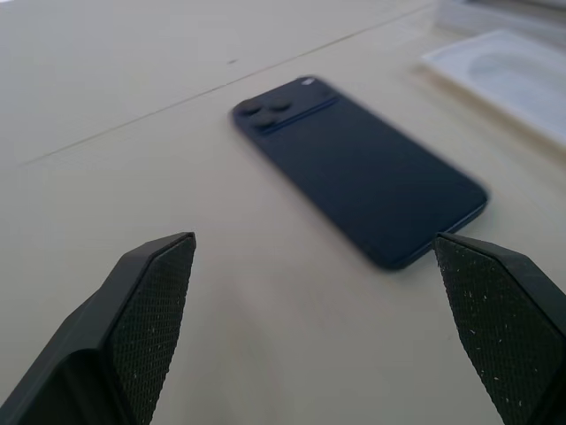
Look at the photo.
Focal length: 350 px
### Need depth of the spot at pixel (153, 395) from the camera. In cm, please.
The spot at pixel (153, 395) sits about 7.1 centimetres away.

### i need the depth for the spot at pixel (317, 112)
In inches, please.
Depth: 8.8 inches.

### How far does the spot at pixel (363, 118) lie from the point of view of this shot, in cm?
Roughly 21.7 centimetres.

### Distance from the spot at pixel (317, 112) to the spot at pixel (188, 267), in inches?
approx 6.2 inches

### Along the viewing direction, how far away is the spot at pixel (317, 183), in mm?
184 millimetres from the camera.

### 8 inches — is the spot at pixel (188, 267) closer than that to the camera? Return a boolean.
true

